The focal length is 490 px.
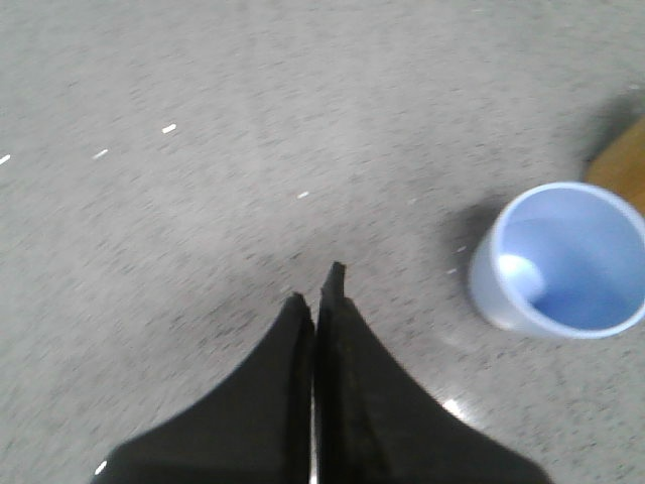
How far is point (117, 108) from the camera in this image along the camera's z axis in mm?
398

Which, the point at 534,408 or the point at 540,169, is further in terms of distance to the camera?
the point at 540,169

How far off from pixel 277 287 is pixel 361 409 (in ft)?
0.925

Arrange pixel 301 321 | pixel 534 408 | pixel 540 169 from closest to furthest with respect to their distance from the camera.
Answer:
pixel 301 321 < pixel 534 408 < pixel 540 169

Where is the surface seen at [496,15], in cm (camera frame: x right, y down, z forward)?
(14.3, -16.8, 41.1)

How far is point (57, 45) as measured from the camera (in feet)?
1.367

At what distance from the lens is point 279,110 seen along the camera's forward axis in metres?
0.392

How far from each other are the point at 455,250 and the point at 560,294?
0.239 feet

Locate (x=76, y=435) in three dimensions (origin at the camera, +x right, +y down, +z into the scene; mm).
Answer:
(-162, 141, 327)

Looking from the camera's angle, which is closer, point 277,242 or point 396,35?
point 277,242

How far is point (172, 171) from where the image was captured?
38.0cm

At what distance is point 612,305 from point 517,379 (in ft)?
0.312

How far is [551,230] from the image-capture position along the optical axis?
0.295 metres

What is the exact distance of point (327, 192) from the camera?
1.216 feet

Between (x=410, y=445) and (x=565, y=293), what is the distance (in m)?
0.285

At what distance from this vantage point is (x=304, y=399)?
8.9 cm

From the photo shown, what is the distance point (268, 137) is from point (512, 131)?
0.614 ft

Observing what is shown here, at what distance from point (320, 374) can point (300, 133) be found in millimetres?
296

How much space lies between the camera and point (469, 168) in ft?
1.219

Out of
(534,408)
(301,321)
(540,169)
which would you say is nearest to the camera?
(301,321)

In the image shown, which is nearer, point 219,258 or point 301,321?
point 301,321

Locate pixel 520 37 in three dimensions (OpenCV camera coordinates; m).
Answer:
(0.160, -0.147, 0.404)

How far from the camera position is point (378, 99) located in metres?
0.392
